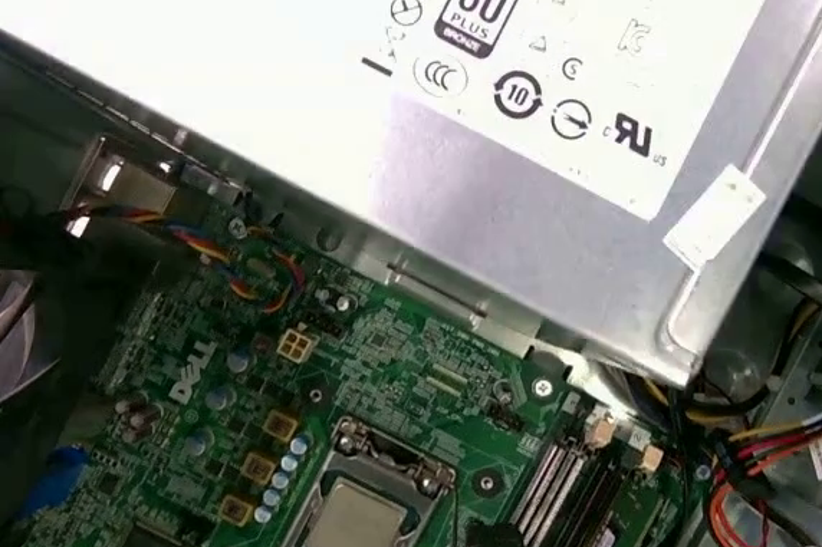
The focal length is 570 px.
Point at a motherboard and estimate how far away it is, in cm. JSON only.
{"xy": [295, 451], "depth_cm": 21.4}
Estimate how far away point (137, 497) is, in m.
0.221
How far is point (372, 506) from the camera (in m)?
0.219
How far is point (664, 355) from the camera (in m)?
0.082
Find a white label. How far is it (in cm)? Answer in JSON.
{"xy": [592, 72], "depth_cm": 8.0}
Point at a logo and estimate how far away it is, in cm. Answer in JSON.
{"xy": [190, 373], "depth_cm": 22.0}
